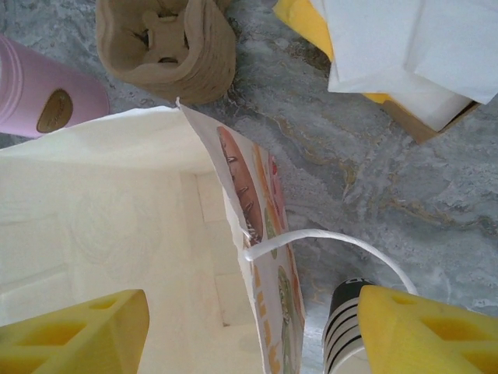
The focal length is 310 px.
Question: If a scanner read the photo column by column starting from the right, which would it reach first: the brown pulp cup carrier seen at column 167, row 47 or the pink cup seen at column 39, row 93?
Answer: the brown pulp cup carrier

Question: Is the gripper's right side, from the camera's view, the side facing the brown pulp cup carrier seen at column 167, row 47?
Answer: no

Question: Would at least one of these be false in the camera view: 'the pink cup seen at column 39, row 93 is left of the gripper', 'the gripper is right of the pink cup seen at column 39, row 93'?
Answer: no

